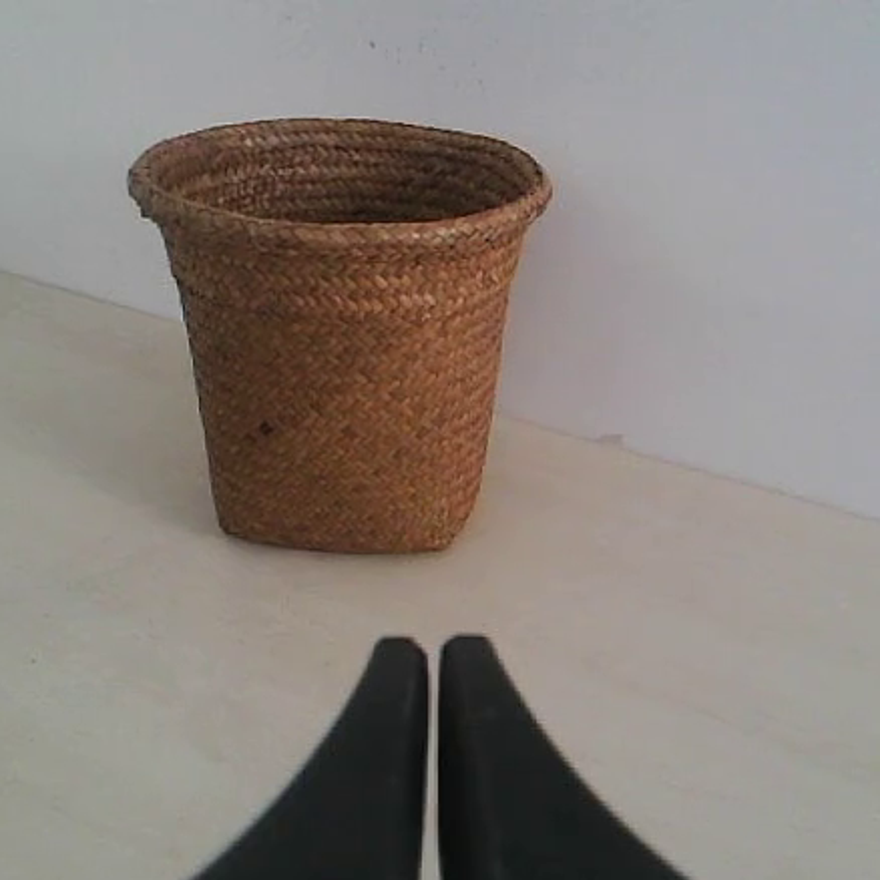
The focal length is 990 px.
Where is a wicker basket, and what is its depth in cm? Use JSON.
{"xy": [344, 252], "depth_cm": 52.0}
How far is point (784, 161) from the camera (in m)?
0.63
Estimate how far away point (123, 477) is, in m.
0.74
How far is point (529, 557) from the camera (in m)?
0.67
